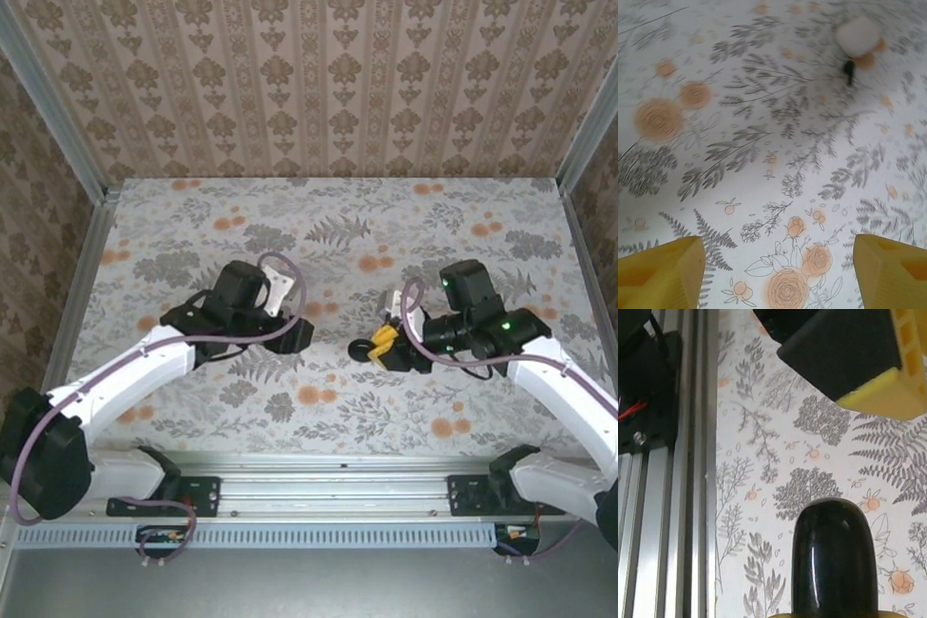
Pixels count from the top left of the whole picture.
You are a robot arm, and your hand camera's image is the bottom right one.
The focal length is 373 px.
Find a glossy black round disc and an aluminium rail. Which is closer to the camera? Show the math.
Glossy black round disc: pixel (836, 587), depth ≈ 8.2 cm
Aluminium rail: pixel (688, 453), depth ≈ 40.4 cm
Depths: 8.2 < 40.4
Closer to the camera: glossy black round disc
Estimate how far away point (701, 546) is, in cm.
33.6
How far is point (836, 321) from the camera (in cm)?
14.1
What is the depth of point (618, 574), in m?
0.33
